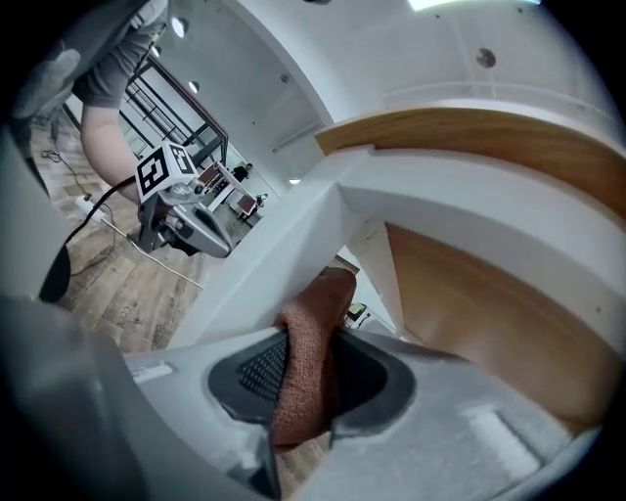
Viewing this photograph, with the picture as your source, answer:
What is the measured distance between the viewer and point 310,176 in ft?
0.372

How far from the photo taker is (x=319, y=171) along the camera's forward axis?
109 millimetres

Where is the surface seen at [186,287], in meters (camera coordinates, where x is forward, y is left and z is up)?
(0.718, 0.794, -0.218)

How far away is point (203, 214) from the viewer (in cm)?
21.5

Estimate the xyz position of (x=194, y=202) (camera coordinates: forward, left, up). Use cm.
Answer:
(20.2, 20.8, 8.5)

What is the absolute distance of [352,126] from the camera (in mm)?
88

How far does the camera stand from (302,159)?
16.457ft

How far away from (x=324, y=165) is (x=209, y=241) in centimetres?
18.4

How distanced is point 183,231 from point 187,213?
0.027 m

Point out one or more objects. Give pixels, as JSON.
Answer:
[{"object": "reddish-brown cloth", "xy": [311, 353]}]

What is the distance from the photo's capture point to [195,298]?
713mm

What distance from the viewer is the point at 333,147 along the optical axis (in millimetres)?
123

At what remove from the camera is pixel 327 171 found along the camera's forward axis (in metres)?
0.102
